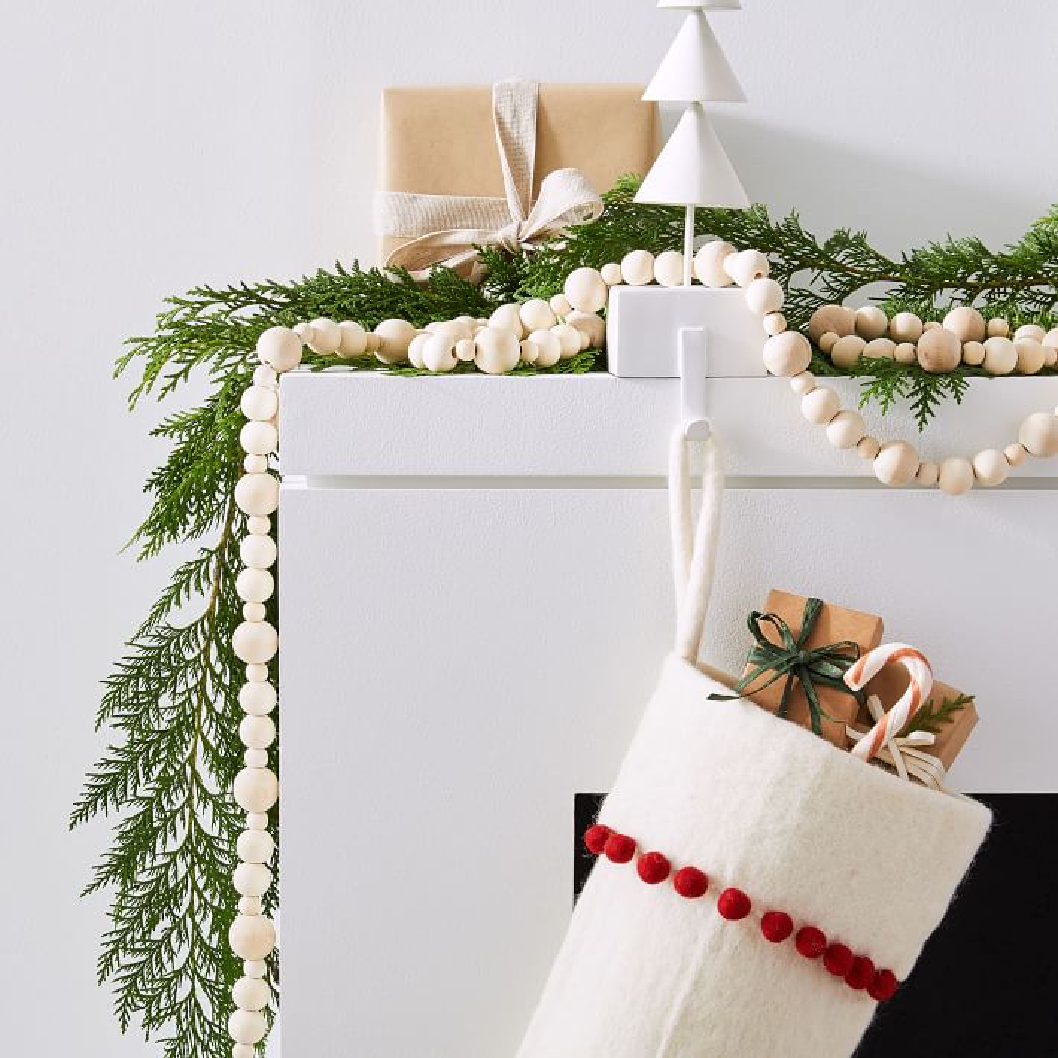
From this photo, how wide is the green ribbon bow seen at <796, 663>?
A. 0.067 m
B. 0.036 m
A. 0.067 m
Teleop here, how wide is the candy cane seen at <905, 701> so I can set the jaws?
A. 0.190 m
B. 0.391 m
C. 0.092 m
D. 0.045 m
D. 0.045 m
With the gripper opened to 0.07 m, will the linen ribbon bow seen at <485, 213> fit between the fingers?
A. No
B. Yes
A. No
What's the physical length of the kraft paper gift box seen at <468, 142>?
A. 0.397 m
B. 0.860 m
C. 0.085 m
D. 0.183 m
D. 0.183 m
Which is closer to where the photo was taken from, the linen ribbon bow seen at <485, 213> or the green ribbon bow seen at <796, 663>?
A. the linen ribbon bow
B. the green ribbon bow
B. the green ribbon bow
